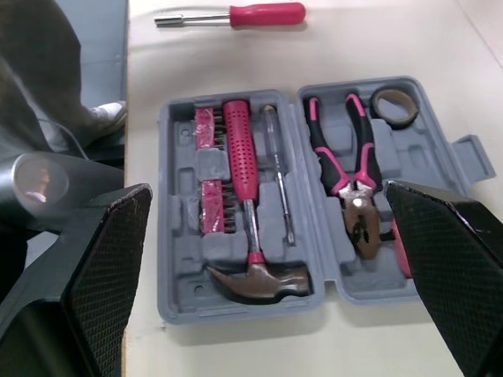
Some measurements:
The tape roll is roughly 4.4cm across.
